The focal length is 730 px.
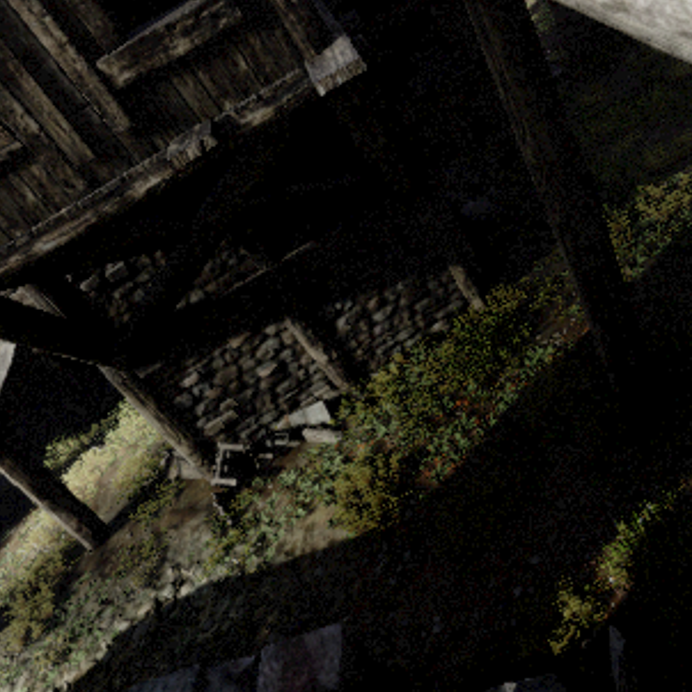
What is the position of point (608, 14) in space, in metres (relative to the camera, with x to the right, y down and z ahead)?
(0.87, -1.10, 2.23)

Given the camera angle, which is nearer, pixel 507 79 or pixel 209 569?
pixel 507 79

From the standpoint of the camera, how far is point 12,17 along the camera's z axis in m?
6.47

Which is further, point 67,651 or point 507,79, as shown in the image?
point 67,651

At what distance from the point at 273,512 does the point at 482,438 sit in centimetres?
323

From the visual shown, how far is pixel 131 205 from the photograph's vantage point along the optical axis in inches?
291

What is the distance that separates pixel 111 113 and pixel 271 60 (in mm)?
1548

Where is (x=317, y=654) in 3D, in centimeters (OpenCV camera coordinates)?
(-19, 262, 683)

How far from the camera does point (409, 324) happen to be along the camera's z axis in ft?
37.2

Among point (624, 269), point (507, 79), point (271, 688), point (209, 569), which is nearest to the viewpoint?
point (507, 79)

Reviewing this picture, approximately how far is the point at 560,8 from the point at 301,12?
12717mm

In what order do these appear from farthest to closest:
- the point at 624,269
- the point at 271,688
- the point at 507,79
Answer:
the point at 624,269, the point at 271,688, the point at 507,79

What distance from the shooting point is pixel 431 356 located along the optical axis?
1112 centimetres

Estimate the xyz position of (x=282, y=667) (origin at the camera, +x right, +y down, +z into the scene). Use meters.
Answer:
(-0.49, 2.76, 6.94)

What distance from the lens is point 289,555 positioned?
9.73m

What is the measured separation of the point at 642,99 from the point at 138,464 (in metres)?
11.6

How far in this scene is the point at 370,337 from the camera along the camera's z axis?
1135cm

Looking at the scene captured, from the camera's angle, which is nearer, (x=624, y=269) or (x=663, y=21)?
(x=663, y=21)

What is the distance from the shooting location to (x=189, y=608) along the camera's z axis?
10.2m

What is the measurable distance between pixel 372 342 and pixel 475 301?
1.72 m

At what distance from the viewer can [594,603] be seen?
6499 mm

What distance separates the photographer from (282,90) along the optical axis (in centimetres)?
697

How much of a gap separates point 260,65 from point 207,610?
673cm
